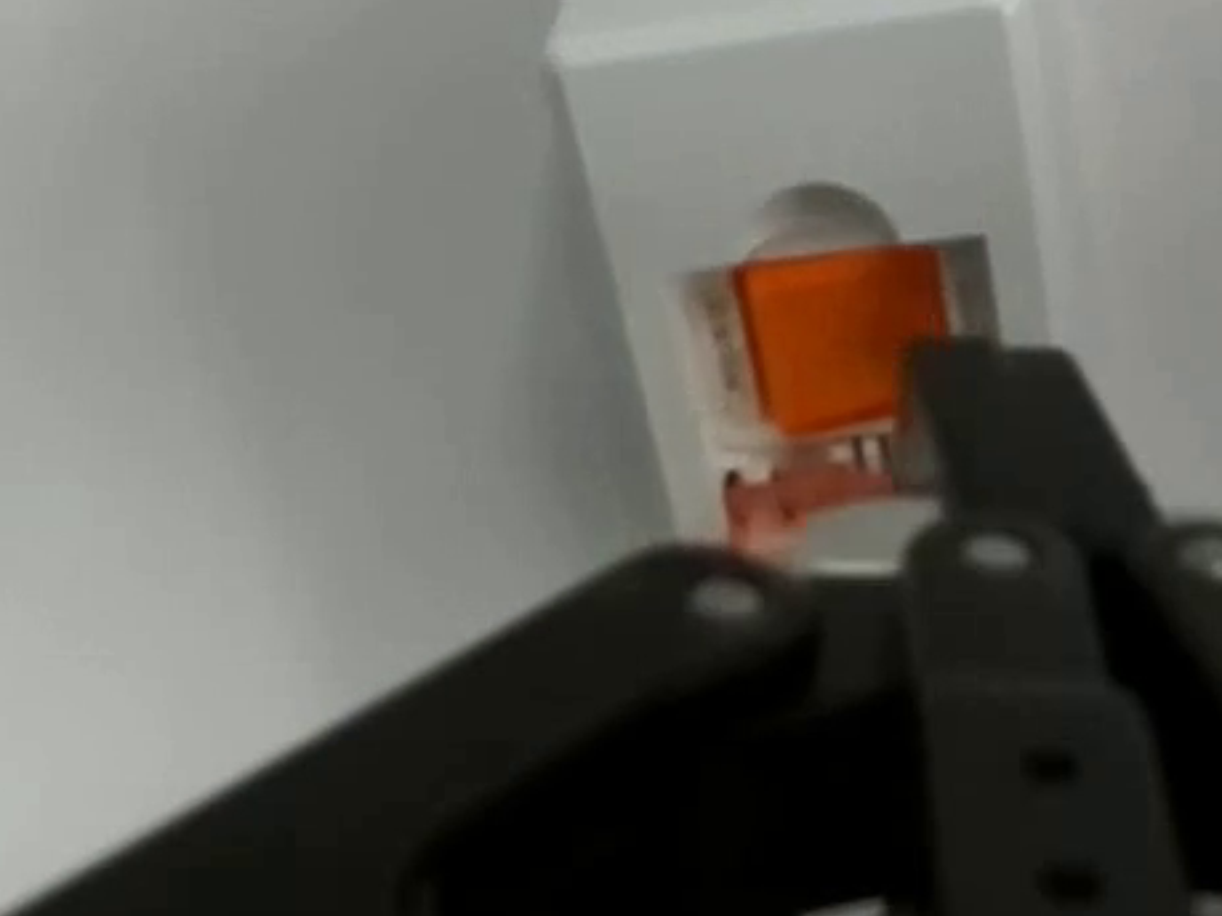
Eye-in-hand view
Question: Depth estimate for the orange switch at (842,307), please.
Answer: That's 20.0 cm.

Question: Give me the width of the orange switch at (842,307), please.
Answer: It's about 2.0 cm across.

